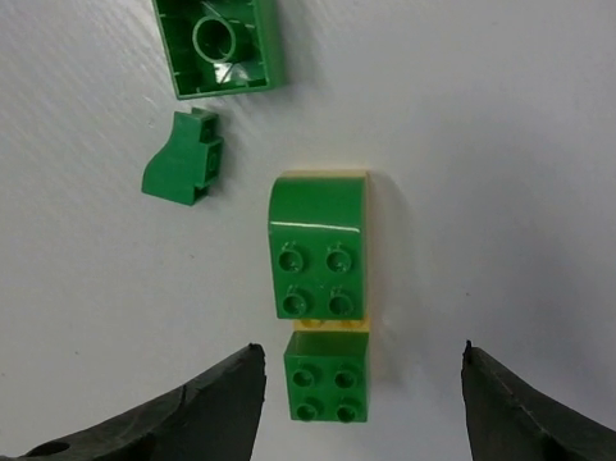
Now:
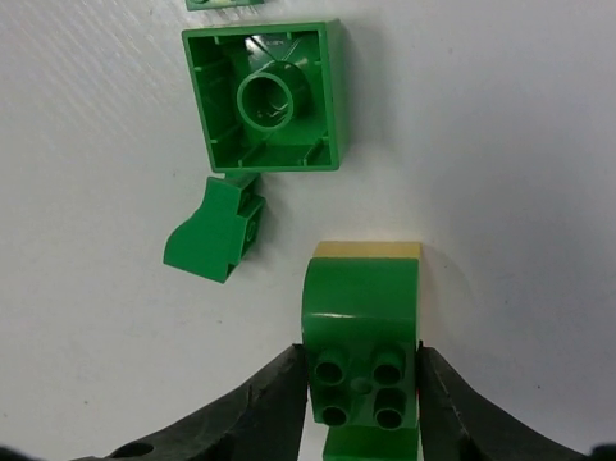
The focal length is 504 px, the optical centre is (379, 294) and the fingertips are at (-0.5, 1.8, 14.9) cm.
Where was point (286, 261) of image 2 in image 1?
[245, 194]
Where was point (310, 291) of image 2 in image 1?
[274, 204]
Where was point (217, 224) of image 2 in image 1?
[183, 152]
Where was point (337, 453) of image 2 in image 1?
[296, 354]
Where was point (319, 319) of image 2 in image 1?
[282, 226]
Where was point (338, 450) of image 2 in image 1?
[298, 351]
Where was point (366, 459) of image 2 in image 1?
[322, 357]
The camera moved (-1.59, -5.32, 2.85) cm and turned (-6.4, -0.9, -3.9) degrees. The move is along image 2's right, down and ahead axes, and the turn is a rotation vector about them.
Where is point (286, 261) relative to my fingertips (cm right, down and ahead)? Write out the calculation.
Same point in image 1: (245, 194)
Lens distortion: small
Without the rotation = (245, 194) rotated by (6.4, 0.9, 3.9) degrees = (259, 125)
Disparity in y = 125 - 261 = -136 px
Pixels from centre = 125 - 294 = -169 px
Depth = (focal length × move down - pixels from centre × move ahead) / disparity = (504 × (-5.32) - (-169) × 2.85) / (-136) = (-2681.28 - (-481.65)) / (-136) = -2199.63 / (-136) = 16.2 cm
Right of the camera = (x - centre x) × depth / focal length = (286 - 379) × 16.2 / 504 = -3.0 cm
Down from the camera = (y - centre y) × depth / focal length = (261 - 294) × 16.2 / 504 = -1.1 cm
From the fingertips = (right, down, depth) - fingertips = (-3.0, -1.1, 16.2) - (-0.5, 1.8, 14.9) = (-2.5, -2.9, 1.3) cm
Between the fingers? no
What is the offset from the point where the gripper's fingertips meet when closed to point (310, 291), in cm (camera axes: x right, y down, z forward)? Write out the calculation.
Same point in image 1: (274, 204)
Lens distortion: small
Without the rotation = (274, 204) rotated by (6.4, 0.9, 3.9) degrees = (288, 138)
Disparity in y = 138 - 291 = -153 px
Pixels from centre = 138 - 294 = -156 px
Depth = (focal length × move down - pixels from centre × move ahead) / disparity = (504 × (-5.32) - (-156) × 2.85) / (-153) = (-2681.28 - (-444.6)) / (-153) = -2236.68 / (-153) = 14.6 cm
Right of the camera = (x - centre x) × depth / focal length = (310 - 379) × 14.6 / 504 = -2.0 cm
Down from the camera = (y - centre y) × depth / focal length = (291 - 294) × 14.6 / 504 = -0.1 cm
From the fingertips = (right, down, depth) - fingertips = (-2.0, -0.1, 14.6) - (-0.5, 1.8, 14.9) = (-1.5, -1.9, -0.3) cm
Between the fingers? maybe
